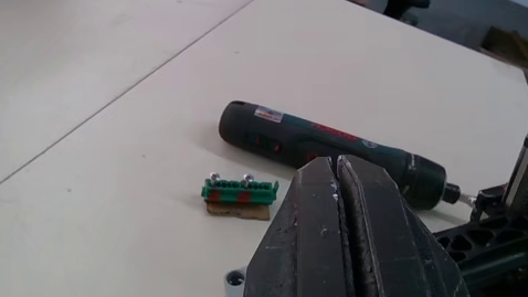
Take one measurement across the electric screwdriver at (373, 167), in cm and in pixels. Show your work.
True size ≈ 18.5 cm
Opposite edges: (222, 116), (460, 196)
Size in the image = sqrt((460 - 222)^2 + (196 - 116)^2) = 251 px
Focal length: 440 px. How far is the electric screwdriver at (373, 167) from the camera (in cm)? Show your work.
Distance from the camera = focal length * true size / size in the image = 440 * 18.5 / 251 = 32.4 cm
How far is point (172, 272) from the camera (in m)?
0.233
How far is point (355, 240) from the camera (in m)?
0.069
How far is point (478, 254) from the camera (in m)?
0.175
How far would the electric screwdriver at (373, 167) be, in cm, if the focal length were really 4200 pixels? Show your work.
Distance from the camera = focal length * true size / size in the image = 4200 * 18.5 / 251 = 309.6 cm
